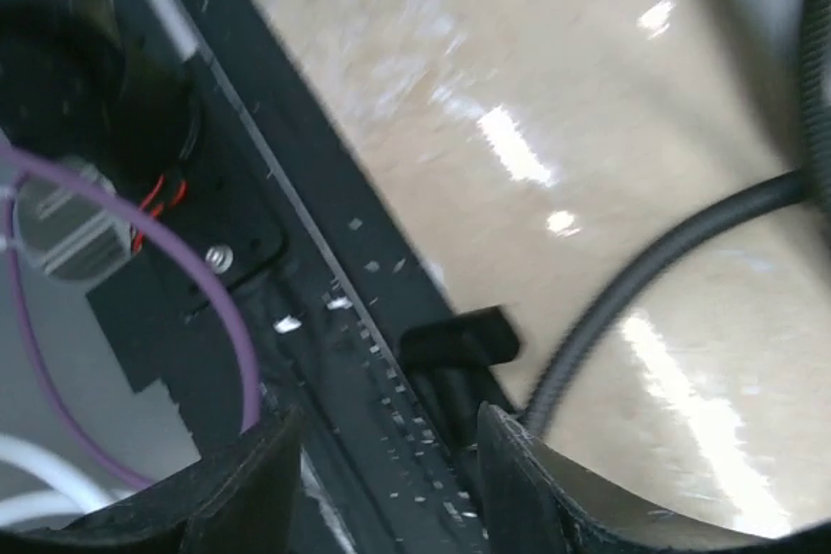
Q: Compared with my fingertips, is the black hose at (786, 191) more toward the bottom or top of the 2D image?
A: top
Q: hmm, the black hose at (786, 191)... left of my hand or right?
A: right
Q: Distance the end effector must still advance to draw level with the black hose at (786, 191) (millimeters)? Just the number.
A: 119
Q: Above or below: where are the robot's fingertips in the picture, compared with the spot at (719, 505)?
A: above
